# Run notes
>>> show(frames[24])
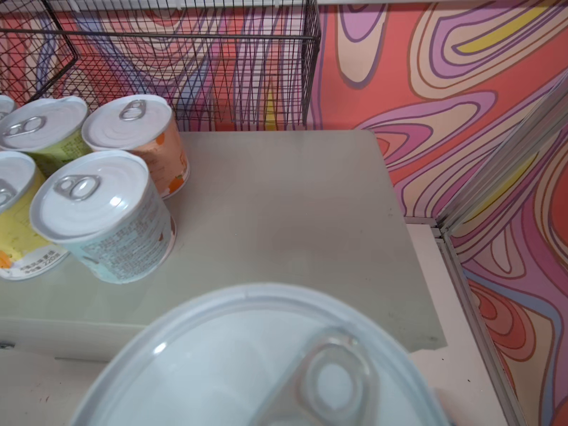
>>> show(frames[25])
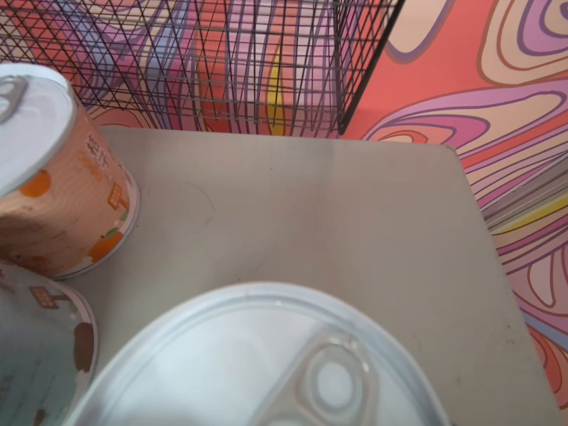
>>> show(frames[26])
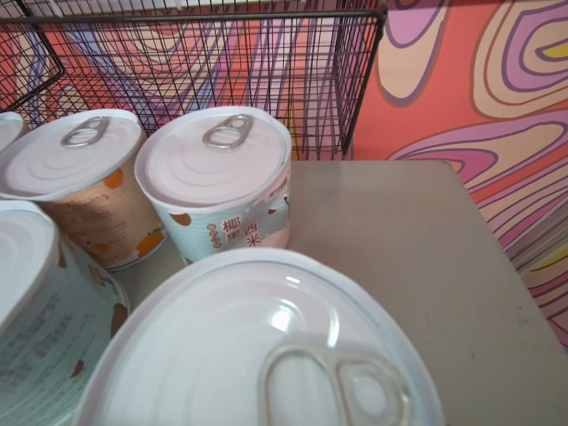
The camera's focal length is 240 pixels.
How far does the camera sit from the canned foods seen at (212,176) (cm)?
Around 10.3 cm.
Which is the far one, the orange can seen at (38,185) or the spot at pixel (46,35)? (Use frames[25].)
The spot at pixel (46,35).
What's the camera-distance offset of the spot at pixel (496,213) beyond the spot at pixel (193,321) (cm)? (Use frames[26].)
Around 41.9 cm.
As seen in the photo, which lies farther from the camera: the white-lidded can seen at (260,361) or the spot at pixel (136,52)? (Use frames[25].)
The spot at pixel (136,52).
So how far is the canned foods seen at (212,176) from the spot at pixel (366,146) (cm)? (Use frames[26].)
Around 35.5 cm.
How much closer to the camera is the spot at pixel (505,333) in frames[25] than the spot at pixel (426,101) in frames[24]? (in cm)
33.1 cm.
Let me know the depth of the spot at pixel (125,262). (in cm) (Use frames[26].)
Around 13.7 cm.
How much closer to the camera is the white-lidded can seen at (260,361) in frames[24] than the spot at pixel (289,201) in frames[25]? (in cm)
6.9 cm.
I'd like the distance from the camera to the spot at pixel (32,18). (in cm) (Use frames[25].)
Around 26.4 cm.
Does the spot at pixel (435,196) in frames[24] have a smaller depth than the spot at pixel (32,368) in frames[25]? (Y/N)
N.
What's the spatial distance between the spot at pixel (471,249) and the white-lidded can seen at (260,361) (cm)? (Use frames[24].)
Around 70.6 cm.
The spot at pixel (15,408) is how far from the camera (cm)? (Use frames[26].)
Around 6.8 cm.
